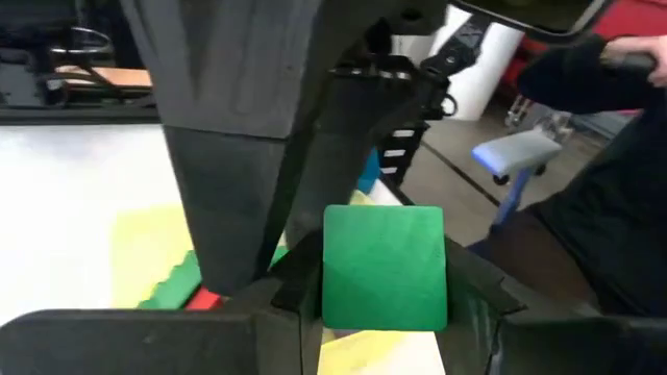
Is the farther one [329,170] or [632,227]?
[632,227]

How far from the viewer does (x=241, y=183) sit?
7.0cm

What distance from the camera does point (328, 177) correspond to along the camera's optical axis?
0.128 metres

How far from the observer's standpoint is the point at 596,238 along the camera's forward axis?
579 mm

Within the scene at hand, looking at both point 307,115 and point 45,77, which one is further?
point 45,77

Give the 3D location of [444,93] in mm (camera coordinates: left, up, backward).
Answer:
(-204, 185, -637)

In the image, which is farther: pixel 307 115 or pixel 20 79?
pixel 20 79

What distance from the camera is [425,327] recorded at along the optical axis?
3.15 inches

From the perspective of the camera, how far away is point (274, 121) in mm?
65

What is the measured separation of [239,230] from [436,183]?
6.688ft

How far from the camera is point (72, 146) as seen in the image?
350 mm

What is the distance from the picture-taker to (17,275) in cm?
23.1

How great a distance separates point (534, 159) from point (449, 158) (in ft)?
5.281

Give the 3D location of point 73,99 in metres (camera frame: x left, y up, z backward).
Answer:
(0.306, 0.107, -0.388)

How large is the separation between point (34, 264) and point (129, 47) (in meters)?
0.538

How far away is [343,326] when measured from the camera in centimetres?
8.1

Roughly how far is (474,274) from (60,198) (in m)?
0.349

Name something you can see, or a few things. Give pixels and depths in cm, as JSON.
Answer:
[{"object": "green block", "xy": [385, 265], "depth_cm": 8.3}]
